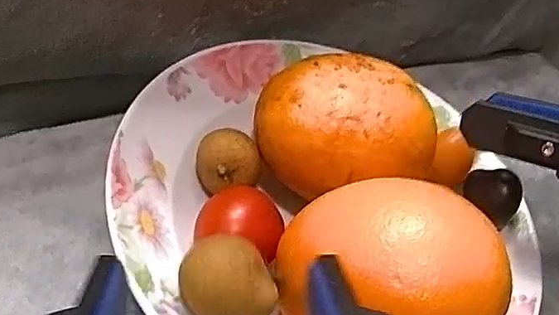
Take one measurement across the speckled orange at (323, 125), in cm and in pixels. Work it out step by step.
Actual span ≈ 6.7 cm
Edges: (255, 138), (430, 105)
Span in the image = √((430 - 255)² + (138 - 105)²) = 178 px
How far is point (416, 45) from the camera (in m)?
0.29
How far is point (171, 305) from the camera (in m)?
0.14
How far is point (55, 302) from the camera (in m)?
0.16
